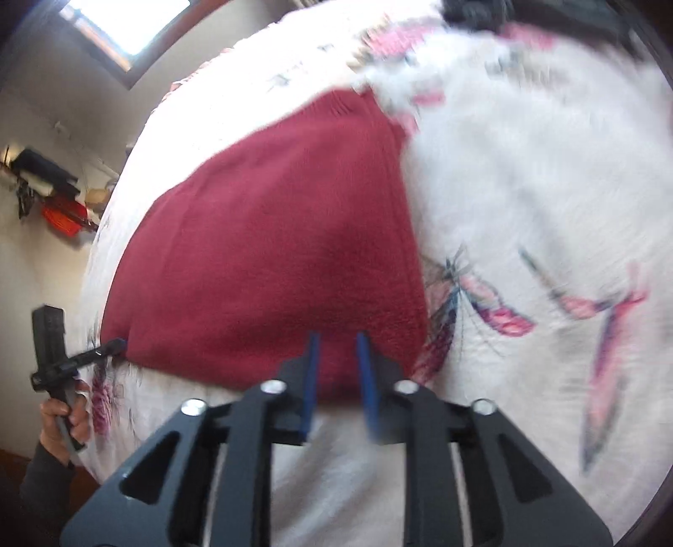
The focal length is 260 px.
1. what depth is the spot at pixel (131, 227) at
Roughly 45.1 centimetres.
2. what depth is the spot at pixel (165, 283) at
Roughly 22.5 centimetres.
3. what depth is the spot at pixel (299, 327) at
Roughly 14.7 centimetres.
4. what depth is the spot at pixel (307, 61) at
Roughly 36.7 centimetres.
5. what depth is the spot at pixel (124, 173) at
Roughly 73.6 centimetres.
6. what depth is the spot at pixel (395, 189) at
Roughly 15.5 centimetres.
